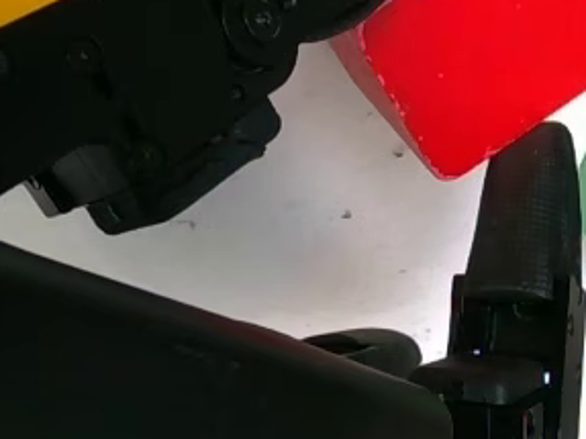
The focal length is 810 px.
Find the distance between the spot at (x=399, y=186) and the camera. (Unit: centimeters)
Approximately 24.8 cm
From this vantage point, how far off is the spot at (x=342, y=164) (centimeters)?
Approximately 23.6 cm
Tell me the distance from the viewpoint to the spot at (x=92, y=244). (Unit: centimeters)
Approximately 22.6 cm
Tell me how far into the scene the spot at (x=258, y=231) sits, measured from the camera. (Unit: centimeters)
Approximately 24.2 cm
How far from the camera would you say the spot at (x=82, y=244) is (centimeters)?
Approximately 22.5 cm
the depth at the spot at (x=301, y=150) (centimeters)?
Approximately 22.8 cm
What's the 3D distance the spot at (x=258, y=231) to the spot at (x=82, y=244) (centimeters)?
Approximately 5.0 cm
